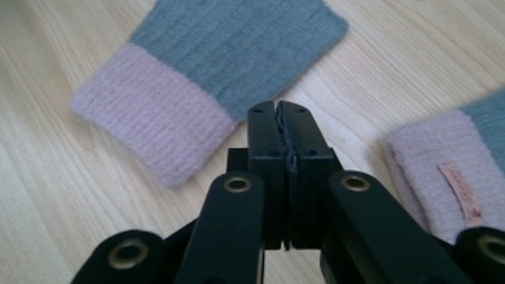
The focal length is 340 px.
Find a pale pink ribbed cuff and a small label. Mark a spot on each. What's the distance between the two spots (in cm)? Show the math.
Pale pink ribbed cuff: pixel (141, 101), depth ~ 18.8 cm
Small label: pixel (473, 212), depth ~ 17.5 cm
Difference in the image plane ~ 18.8 cm
Depth difference = 18.8 - 17.5 = 1.3 cm
Distance = sqrt(difference in the image plane**2 + depth difference**2) = sqrt(18.8**2 + 1.3**2) = 18.8 cm
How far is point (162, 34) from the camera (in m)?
0.20
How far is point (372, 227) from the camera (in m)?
0.05
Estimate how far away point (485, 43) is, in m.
0.23
